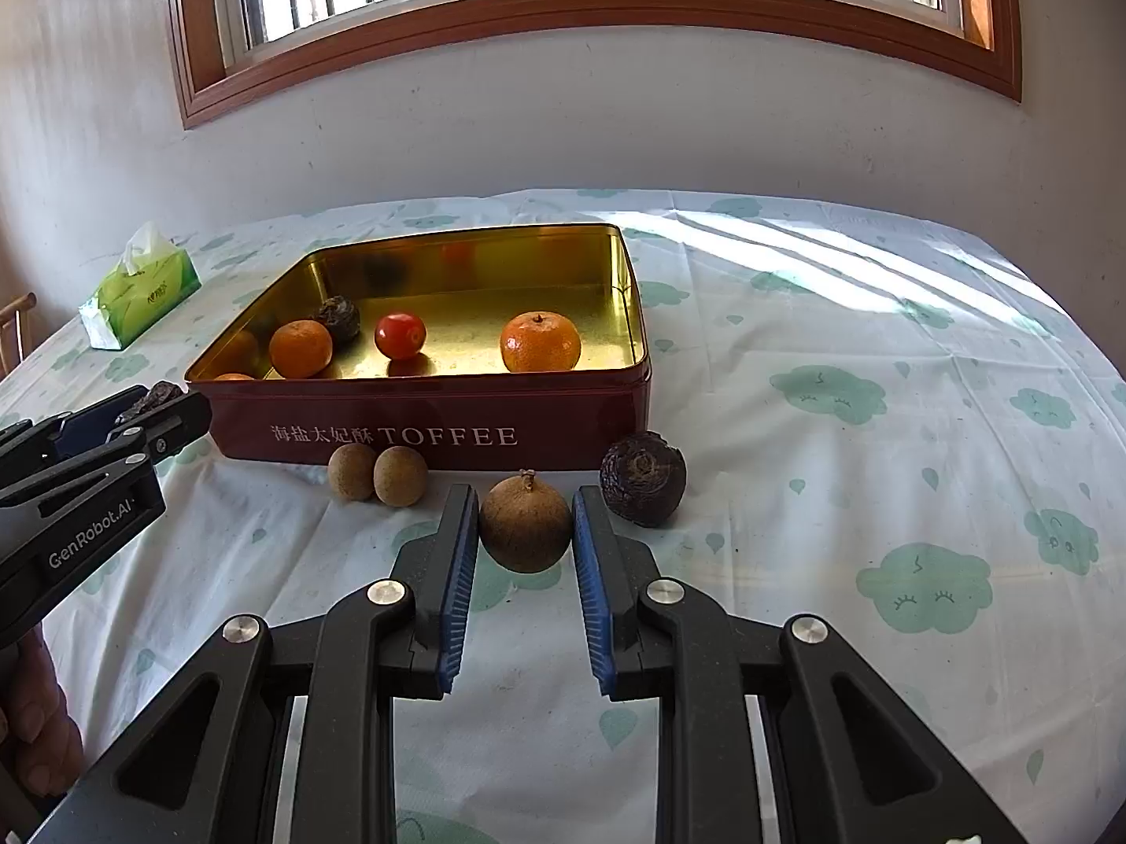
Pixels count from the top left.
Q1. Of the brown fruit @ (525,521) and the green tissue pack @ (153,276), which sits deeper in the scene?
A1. The green tissue pack is further away.

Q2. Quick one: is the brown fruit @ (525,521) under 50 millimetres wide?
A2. Yep.

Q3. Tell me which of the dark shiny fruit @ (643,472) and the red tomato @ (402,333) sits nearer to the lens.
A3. The closer one is the dark shiny fruit.

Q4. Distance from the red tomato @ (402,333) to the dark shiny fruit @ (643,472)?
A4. 6.6 inches or so.

